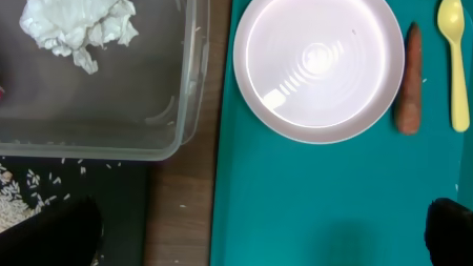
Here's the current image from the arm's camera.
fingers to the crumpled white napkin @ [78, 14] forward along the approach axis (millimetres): 239
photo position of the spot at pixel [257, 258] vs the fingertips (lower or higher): lower
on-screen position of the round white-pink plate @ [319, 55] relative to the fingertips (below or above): above
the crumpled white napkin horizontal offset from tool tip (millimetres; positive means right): -171
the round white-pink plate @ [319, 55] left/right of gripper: right
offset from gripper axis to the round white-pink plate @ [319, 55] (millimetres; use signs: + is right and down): [60, 61]
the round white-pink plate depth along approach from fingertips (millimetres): 289
